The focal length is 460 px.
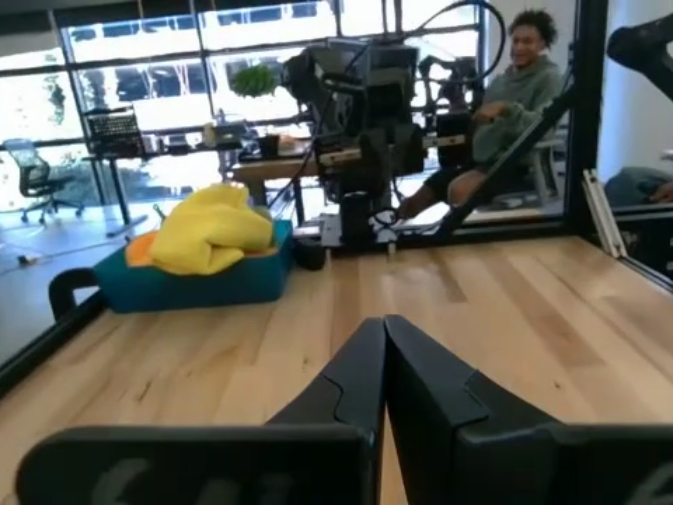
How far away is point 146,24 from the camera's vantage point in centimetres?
379.4

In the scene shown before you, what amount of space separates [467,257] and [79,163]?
4.410 m

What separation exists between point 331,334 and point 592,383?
0.843ft

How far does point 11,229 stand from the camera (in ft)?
14.334

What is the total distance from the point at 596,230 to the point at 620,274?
0.165 m

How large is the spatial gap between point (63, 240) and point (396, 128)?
13.860ft

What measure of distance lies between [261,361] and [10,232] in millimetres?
4896

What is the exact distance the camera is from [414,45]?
0.571 m

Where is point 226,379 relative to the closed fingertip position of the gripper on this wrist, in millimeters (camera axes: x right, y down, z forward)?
(-118, 104, 334)

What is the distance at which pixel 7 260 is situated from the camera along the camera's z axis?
12.322 ft

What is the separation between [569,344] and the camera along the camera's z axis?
443 millimetres

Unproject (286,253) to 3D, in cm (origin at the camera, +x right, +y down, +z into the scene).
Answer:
(-7.4, 0.1, 67.4)

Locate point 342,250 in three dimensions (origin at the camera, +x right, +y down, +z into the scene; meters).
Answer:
(0.011, -0.003, 0.765)

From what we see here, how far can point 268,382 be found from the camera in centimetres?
43.2

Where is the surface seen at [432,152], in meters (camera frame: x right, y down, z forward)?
(0.119, -0.124, 0.563)

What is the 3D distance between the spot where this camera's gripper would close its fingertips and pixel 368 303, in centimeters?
46.8

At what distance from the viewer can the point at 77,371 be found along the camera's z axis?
1.578 feet

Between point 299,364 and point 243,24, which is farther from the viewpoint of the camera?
point 243,24

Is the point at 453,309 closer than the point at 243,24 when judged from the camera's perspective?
Yes

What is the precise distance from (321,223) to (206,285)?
1.026ft

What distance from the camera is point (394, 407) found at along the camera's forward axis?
9.0 cm

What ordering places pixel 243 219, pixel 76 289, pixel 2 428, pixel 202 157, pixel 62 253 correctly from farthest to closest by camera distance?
1. pixel 202 157
2. pixel 62 253
3. pixel 76 289
4. pixel 243 219
5. pixel 2 428

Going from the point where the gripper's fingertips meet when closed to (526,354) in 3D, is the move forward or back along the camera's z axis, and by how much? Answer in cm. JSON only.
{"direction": "forward", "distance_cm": 32.5}

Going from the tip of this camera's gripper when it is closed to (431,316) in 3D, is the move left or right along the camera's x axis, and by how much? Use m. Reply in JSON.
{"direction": "right", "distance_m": 0.100}

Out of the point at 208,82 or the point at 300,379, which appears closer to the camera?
the point at 300,379

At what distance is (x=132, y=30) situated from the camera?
3.817 meters

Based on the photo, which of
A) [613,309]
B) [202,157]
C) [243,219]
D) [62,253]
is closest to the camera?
[613,309]
